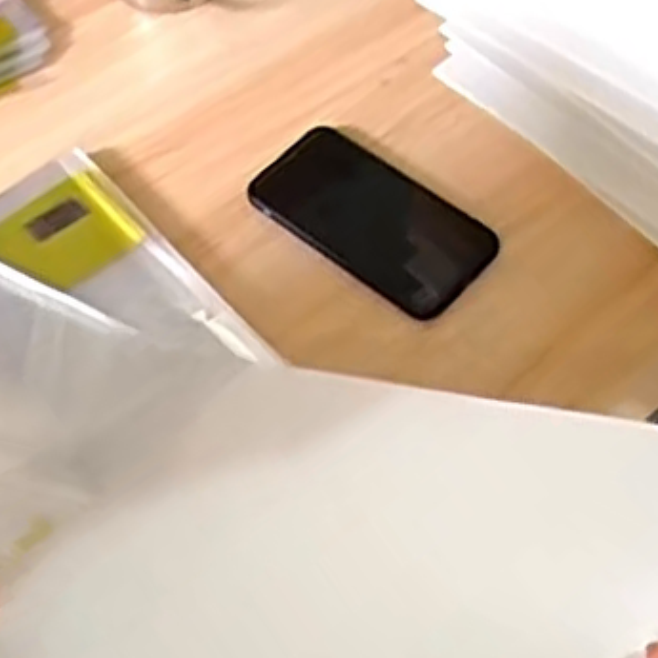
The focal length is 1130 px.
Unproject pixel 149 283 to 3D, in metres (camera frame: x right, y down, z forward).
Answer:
(-0.103, -0.027, 0.665)

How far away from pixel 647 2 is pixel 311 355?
27.4 cm

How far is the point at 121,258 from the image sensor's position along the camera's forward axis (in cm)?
67.8

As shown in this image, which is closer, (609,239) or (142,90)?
(609,239)

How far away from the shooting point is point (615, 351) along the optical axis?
24.81 inches

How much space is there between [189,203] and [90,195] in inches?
2.35

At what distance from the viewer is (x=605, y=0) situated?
52.6 centimetres

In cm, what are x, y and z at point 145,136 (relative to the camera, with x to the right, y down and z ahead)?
(-11.6, -12.4, 73.0)

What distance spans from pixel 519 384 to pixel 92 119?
324 millimetres

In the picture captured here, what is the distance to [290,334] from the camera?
2.180ft

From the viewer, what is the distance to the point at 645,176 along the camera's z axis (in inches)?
23.93

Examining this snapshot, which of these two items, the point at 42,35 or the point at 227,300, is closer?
the point at 227,300

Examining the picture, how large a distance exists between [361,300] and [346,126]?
122mm

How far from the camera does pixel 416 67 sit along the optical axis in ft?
2.44

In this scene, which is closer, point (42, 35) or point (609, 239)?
point (609, 239)

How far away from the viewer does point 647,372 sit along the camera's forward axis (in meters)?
0.62

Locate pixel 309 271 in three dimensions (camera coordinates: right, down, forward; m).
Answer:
(-0.011, -0.035, 0.679)

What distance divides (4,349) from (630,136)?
0.36 m

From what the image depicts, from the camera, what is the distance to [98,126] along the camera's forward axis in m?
0.74

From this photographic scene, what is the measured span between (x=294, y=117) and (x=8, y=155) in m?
0.18

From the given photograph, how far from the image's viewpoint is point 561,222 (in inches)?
25.98
